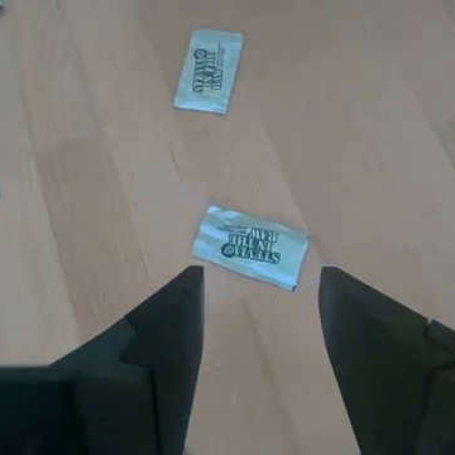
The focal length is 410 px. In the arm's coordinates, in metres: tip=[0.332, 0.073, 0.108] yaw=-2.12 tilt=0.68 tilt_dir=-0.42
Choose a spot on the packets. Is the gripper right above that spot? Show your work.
Packets: pixel (252, 247)
Going straight down, the gripper lands at: (261, 330)
Error right in the picture ~ -0.003 m
Error up in the picture ~ 0.046 m
Picture right, in the arm's axes = (cos(yaw), sin(yaw)) = (cos(-2.12), sin(-2.12)) = (-0.522, -0.853)
Picture up, in the arm's axes = (-sin(yaw), cos(yaw)) = (0.853, -0.522)
Move = error right * picture right + error up * picture up = -0.003 * (-0.522, -0.853) + 0.046 * (0.853, -0.522) = (0.041, -0.021) m
Goal = tip + move = (0.332, 0.073) + (0.041, -0.021) = (0.373, 0.052) m
Distance to move = sqrt(0.041**2 + (-0.021)**2) = 0.046 m
Lined up (within 0.02 m)? 0.046 >= 0.02, so no
